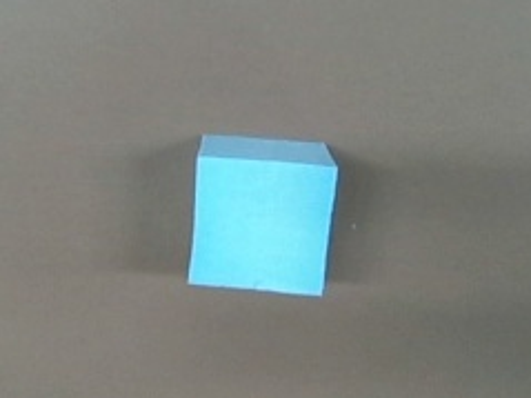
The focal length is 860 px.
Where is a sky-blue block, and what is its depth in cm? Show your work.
Pixel: (265, 194)
Edges: (197, 208), (330, 220)
Size in pixels = √((330 − 197)² + (220 − 208)²) = 134 px
Real size ≈ 5.9 cm
Depth = focal length × real size / size in pixels = 860 × 5.9 / 134 = 37.9 cm
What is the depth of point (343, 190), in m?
0.437
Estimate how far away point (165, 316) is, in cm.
46.0
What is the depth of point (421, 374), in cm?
45.9
